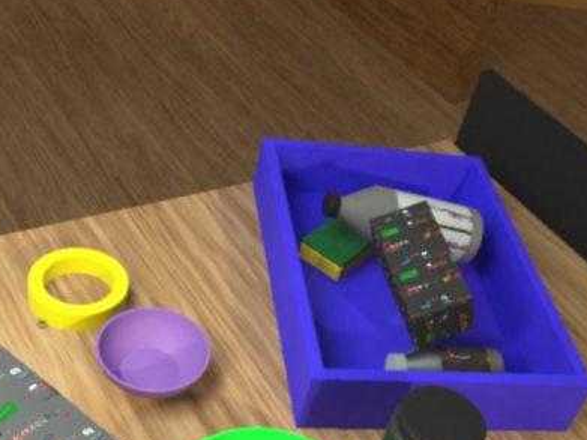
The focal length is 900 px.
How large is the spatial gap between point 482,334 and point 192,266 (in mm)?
347

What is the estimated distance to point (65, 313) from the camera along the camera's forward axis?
918 millimetres

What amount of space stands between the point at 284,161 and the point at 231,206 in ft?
0.293

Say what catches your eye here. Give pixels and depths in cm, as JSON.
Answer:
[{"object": "sponge", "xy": [334, 248], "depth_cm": 107.6}]

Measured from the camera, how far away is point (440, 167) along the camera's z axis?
1205 millimetres

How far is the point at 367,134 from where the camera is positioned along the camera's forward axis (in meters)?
2.667

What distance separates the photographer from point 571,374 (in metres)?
0.937

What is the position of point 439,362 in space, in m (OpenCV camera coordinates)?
(0.152, 0.148, 0.935)

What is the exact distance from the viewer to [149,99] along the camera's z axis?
8.442 ft

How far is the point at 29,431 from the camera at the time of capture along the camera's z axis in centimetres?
81.4

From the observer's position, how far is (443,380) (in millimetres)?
880

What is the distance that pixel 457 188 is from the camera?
48.53 inches

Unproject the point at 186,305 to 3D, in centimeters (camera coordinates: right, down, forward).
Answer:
(-11.7, 9.4, 99.6)
